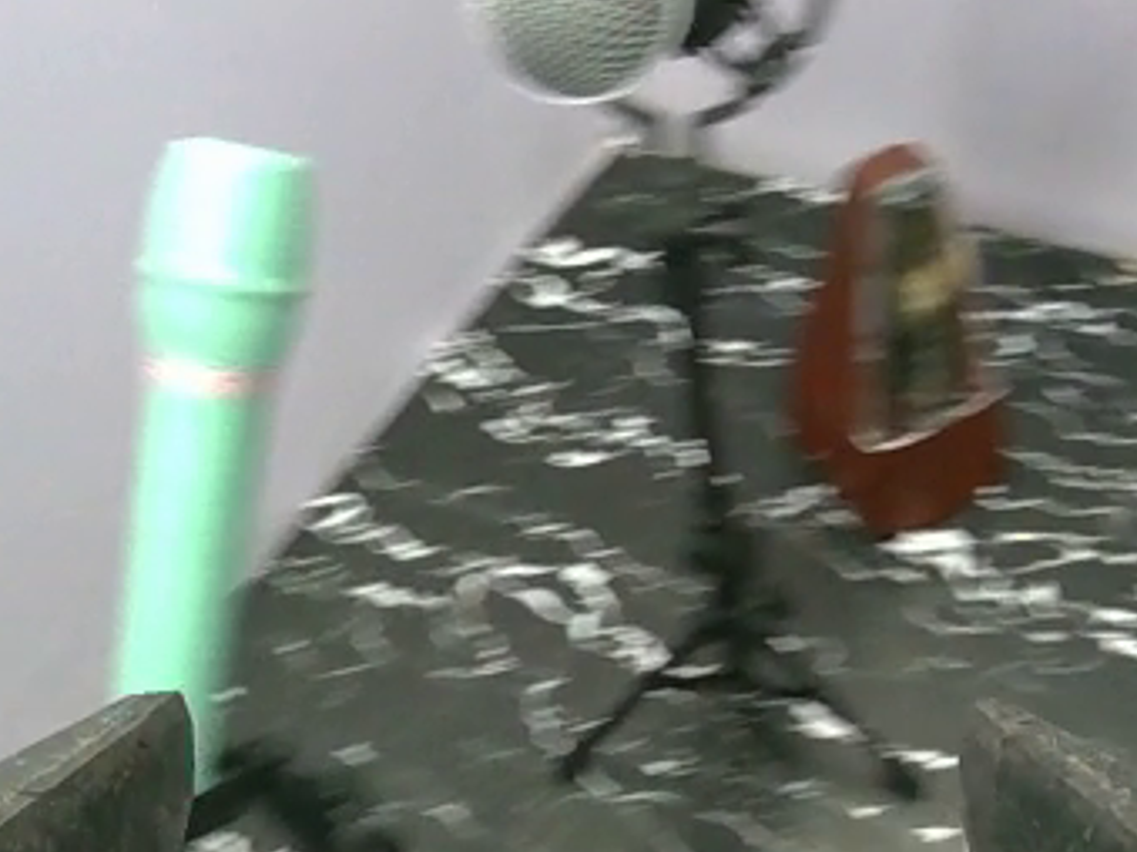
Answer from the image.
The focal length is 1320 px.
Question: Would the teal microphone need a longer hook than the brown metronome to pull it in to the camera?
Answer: no

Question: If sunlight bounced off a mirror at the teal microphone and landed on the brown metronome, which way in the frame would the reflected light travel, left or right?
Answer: right

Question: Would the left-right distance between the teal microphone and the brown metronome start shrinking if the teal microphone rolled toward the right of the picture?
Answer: yes

